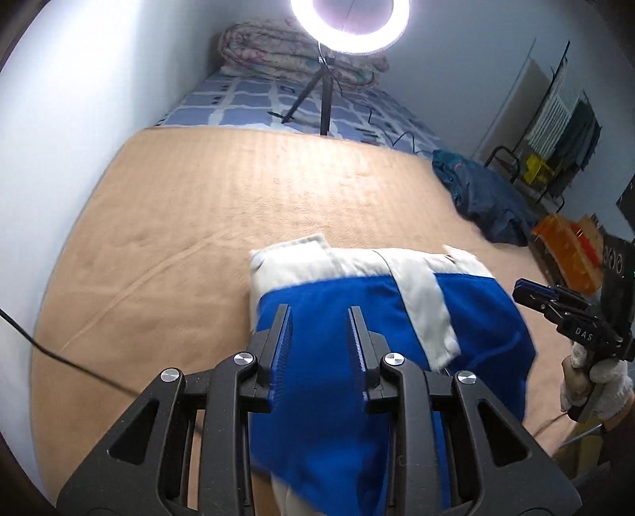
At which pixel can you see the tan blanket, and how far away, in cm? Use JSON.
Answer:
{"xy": [237, 206], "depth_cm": 30.5}

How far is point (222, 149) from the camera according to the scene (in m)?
0.376

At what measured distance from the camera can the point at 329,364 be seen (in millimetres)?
162

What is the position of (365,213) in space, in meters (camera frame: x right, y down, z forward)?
(0.076, -0.059, 0.369)

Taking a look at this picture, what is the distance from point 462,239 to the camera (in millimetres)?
409

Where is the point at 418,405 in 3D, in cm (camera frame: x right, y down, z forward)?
(2.9, 4.3, 5.5)

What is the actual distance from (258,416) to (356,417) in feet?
0.224

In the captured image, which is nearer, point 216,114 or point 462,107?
point 216,114

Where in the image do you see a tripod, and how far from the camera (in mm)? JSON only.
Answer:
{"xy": [326, 99], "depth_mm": 465}

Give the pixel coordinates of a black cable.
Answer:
(59, 358)

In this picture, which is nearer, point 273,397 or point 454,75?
point 273,397

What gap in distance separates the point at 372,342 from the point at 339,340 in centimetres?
9.0

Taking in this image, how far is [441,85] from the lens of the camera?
131.2 centimetres

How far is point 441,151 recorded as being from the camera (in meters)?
0.547

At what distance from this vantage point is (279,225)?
0.307 meters

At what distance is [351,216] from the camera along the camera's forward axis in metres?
0.354

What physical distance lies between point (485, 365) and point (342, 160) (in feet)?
1.363

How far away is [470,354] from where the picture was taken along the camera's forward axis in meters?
0.193

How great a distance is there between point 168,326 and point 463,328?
0.933 ft

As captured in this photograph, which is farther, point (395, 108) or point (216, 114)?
point (395, 108)

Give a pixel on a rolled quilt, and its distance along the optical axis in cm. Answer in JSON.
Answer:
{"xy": [277, 47], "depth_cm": 71.7}
